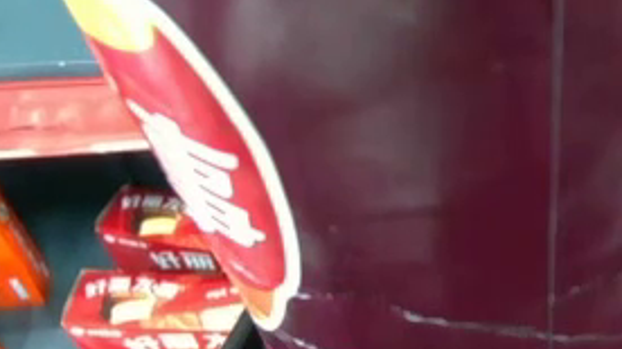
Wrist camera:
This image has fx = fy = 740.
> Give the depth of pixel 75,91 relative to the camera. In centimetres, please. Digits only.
40.6
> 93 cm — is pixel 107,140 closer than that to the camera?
Yes.
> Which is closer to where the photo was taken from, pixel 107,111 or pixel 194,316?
pixel 107,111
